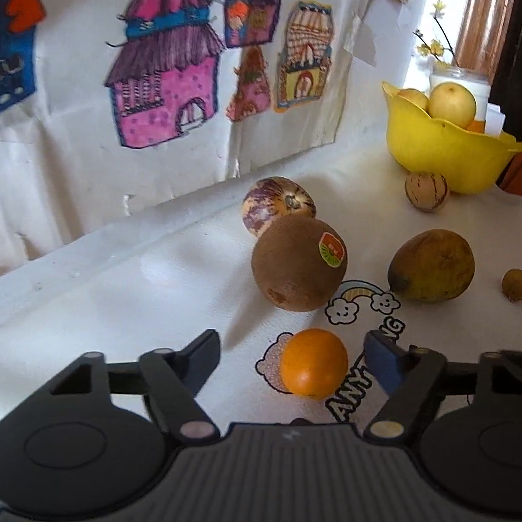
The orange width?
1) 0.034 metres
2) 0.308 metres
3) 0.148 metres
4) 0.071 metres
Answer: 1
Depth estimate for the yellow bowl, please.
1) 0.521 metres
2) 0.331 metres
Answer: 2
Estimate how far from the lens the pale striped fruit near 427,193 is.
1) 0.171 metres
2) 0.316 metres
3) 0.092 metres
Answer: 2
Which has more distance from the camera: the bench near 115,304 or the purple-striped fruit near 278,206?
1) the purple-striped fruit
2) the bench
Answer: 1
Let me know the depth of the small brown fruit near 516,285.
1) 0.056 metres
2) 0.237 metres
3) 0.027 metres
4) 0.115 metres
Answer: 2
